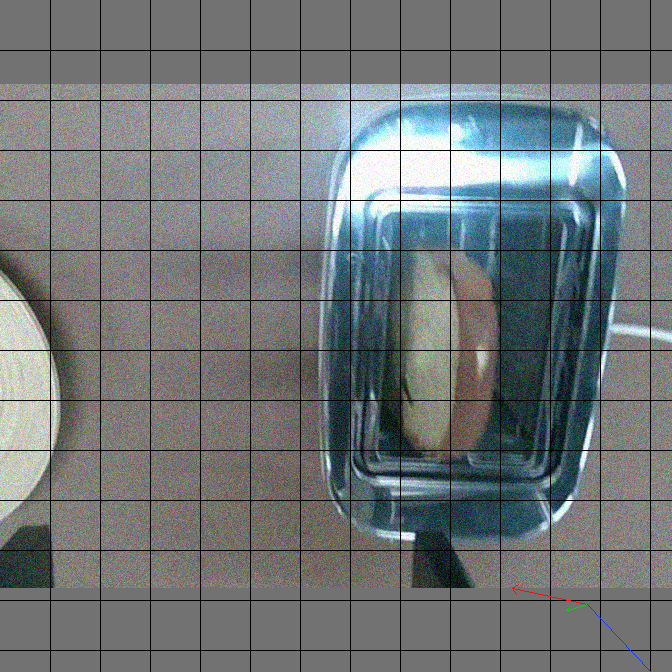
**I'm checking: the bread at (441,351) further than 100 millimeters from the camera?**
Yes

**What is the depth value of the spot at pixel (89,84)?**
About 463 millimeters

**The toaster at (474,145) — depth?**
About 311 millimeters

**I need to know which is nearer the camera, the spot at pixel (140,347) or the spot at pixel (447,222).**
The spot at pixel (447,222)

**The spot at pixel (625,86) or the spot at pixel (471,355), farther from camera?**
The spot at pixel (625,86)

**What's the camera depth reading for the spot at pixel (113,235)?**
About 495 millimeters

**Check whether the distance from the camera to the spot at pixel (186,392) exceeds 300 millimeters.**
Yes

